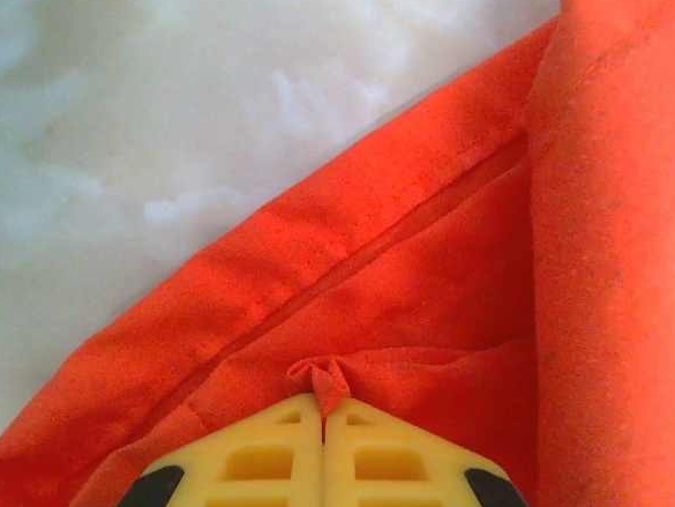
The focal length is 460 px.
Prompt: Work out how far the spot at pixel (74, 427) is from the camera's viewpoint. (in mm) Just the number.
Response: 82

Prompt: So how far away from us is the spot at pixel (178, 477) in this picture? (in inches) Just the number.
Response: 2.4

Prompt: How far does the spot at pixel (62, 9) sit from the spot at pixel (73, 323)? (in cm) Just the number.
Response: 6.3

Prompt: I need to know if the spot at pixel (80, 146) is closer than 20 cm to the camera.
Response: yes

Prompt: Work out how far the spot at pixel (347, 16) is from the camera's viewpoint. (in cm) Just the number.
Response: 10.5

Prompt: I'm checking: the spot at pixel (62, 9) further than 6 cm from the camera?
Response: yes

